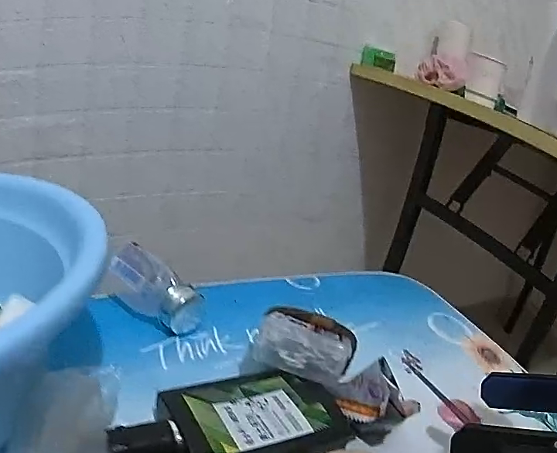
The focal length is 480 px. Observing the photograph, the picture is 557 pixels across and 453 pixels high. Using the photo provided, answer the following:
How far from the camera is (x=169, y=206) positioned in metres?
0.832

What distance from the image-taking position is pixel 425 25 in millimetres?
982

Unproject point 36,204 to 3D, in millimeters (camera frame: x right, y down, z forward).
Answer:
(-141, -18, 259)

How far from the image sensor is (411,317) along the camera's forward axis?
0.405 m

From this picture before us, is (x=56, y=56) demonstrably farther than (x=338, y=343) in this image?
Yes

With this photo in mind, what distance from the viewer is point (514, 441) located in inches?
5.99

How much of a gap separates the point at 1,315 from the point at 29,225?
102 mm

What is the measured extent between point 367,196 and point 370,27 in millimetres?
378

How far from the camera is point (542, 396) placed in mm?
204

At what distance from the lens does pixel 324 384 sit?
0.249 m

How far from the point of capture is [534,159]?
1140mm

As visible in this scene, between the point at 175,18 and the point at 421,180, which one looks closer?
the point at 175,18

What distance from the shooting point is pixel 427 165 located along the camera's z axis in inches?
38.20

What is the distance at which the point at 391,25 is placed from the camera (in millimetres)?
932

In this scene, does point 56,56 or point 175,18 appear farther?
point 175,18

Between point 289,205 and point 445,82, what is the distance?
1.344ft

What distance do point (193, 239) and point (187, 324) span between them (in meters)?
0.592

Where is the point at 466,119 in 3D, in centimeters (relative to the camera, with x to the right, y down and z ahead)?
(40.7, -24.3, 94.8)

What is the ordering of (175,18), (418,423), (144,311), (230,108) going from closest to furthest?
(418,423), (144,311), (175,18), (230,108)

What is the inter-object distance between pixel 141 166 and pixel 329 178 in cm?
40.1

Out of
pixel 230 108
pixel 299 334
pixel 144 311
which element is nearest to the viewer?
pixel 299 334

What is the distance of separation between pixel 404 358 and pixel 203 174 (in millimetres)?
582

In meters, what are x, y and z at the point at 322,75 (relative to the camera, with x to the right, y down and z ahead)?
(0.097, -0.293, 0.894)
